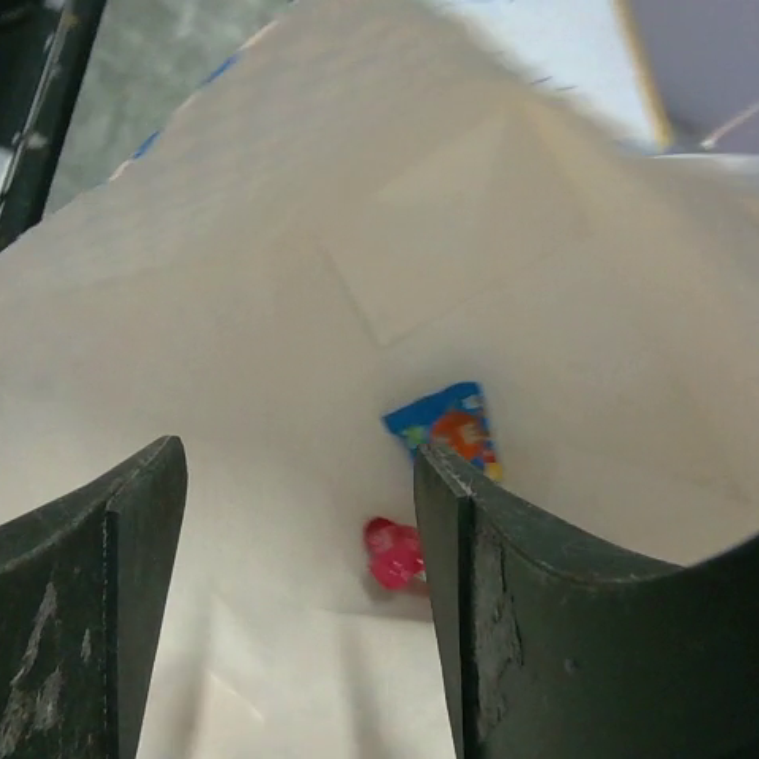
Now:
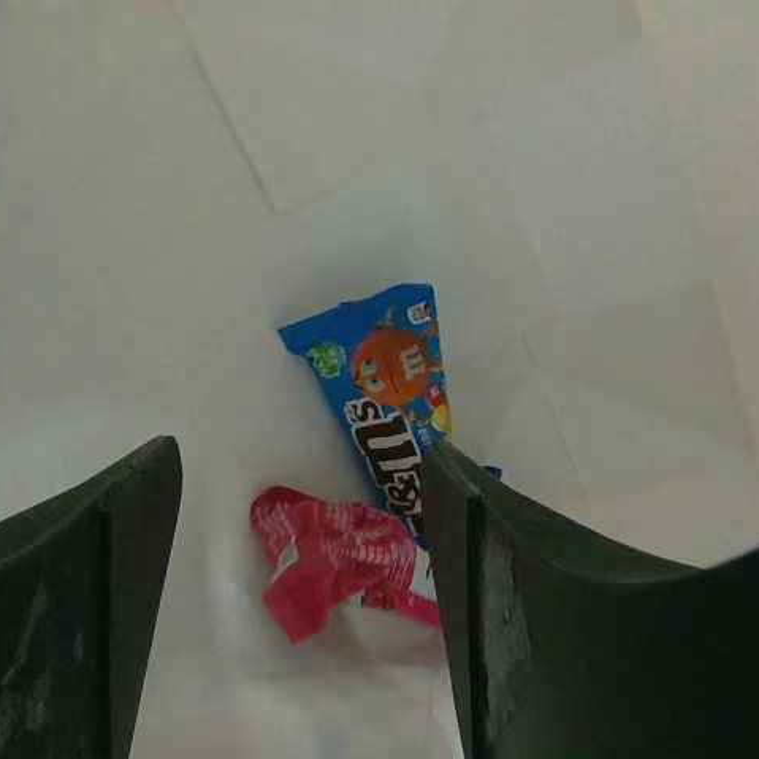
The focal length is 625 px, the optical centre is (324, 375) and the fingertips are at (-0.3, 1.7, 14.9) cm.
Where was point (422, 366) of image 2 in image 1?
[477, 436]
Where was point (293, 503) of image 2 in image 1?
[391, 528]
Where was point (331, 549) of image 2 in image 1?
[412, 550]
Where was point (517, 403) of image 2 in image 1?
[558, 470]
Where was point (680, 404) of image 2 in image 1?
[682, 467]
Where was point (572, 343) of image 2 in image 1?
[591, 423]
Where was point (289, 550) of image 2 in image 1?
[386, 556]
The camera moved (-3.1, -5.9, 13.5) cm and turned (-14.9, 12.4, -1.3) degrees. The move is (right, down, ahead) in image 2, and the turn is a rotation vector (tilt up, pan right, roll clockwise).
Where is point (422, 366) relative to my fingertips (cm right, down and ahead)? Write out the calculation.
Match in image 1: (477, 436)
Lens distortion: small
Corrected for the turn = (477, 436) rotated by (14.9, -12.4, 1.3) degrees = (339, 274)
Parallax in y = 274 - 366 = -92 px
Pixels from centre = 274 - 375 = -101 px
Depth = (focal length * move down - pixels from centre * move ahead) / parallax = (625 * (-5.9) - (-101) * 13.5) / (-92) = (-3687.5 - (-1363.5)) / (-92) = -2324 / (-92) = 25.3 cm
Right of the camera = (x - centre x) * depth / focal length = (422 - 324) * 25.3 / 625 = 4.0 cm
Down from the camera = (y - centre y) * depth / focal length = (366 - 375) * 25.3 / 625 = -0.4 cm
Offset = (right, down, depth) - fingertips = (4.0, -0.4, 25.3) - (-0.3, 1.7, 14.9) = (4.3, -2.1, 10.4) cm
Between the fingers? no
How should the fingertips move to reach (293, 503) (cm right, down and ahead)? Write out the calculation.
Match in image 1: (391, 528)
Lens distortion: small
Corrected for the turn = (391, 528) rotated by (14.9, -12.4, 1.3) degrees = (253, 362)
Parallax in y = 362 - 503 = -141 px
Pixels from centre = 362 - 375 = -13 px
Depth = (focal length * move down - pixels from centre * move ahead) / parallax = (625 * (-5.9) - (-13) * 13.5) / (-141) = (-3687.5 - (-175.5)) / (-141) = -3512 / (-141) = 24.9 cm
Right of the camera = (x - centre x) * depth / focal length = (293 - 324) * 24.9 / 625 = -1.2 cm
Down from the camera = (y - centre y) * depth / focal length = (503 - 375) * 24.9 / 625 = 5.1 cm
Offset = (right, down, depth) - fingertips = (-1.2, 5.1, 24.9) - (-0.3, 1.7, 14.9) = (-0.9, 3.4, 10.0) cm
Between the fingers? no
